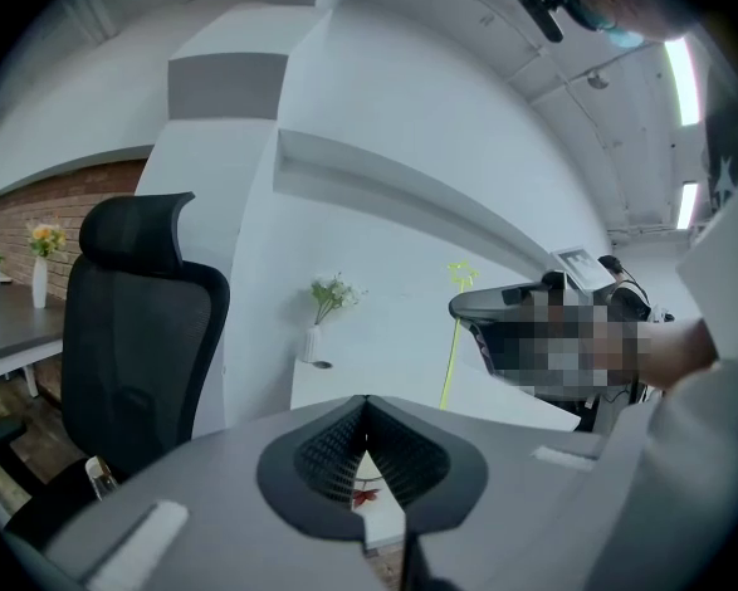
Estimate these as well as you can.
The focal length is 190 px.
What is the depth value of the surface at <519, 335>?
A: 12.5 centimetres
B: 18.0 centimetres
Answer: B
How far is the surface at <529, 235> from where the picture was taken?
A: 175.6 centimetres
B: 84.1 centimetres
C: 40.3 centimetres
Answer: B
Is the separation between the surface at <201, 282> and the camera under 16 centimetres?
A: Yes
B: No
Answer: B
